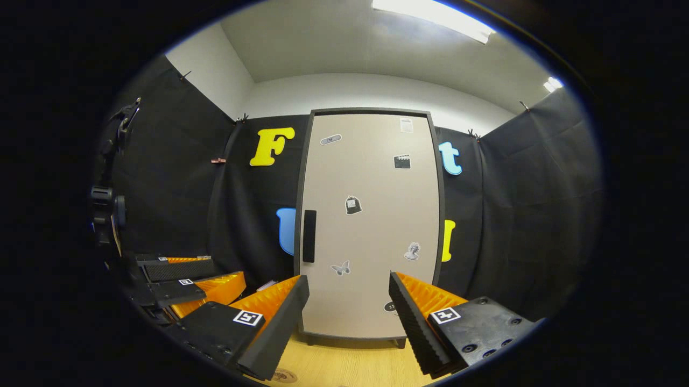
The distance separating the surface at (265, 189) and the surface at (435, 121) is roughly 135.3 cm.
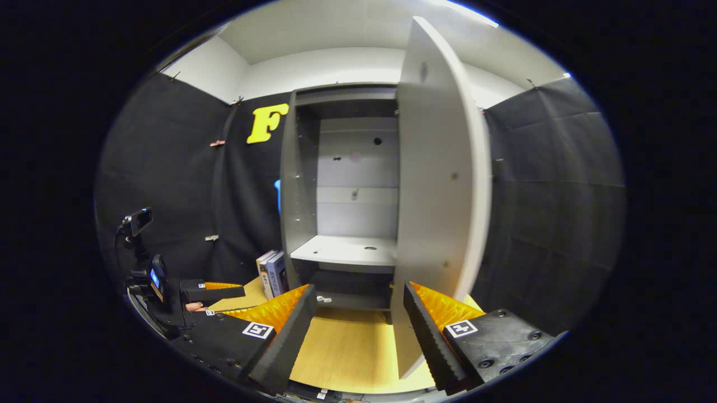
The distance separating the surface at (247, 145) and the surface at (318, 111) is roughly 70.3 cm.
